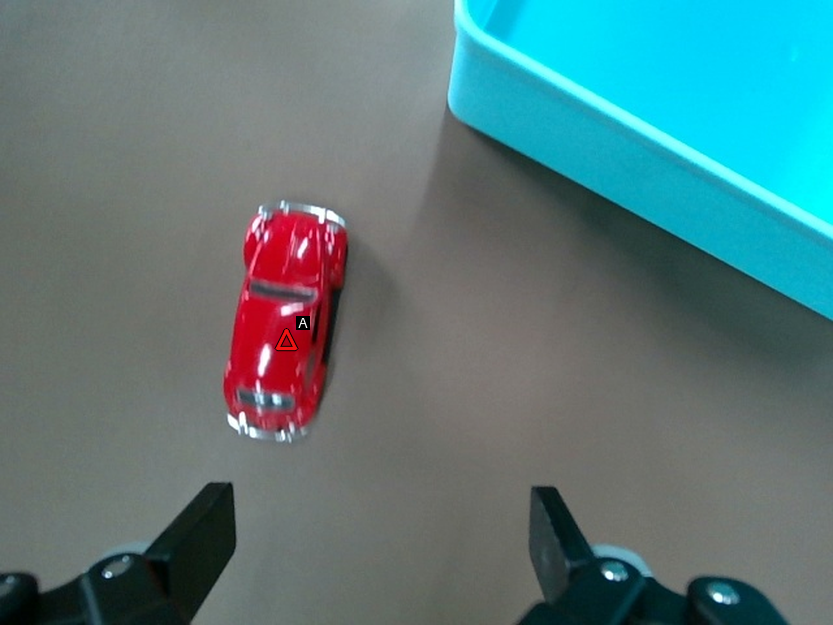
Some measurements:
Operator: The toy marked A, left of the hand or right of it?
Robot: left
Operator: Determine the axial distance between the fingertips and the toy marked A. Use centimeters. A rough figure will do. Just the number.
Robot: 7
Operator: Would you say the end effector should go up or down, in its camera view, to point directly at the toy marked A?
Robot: up
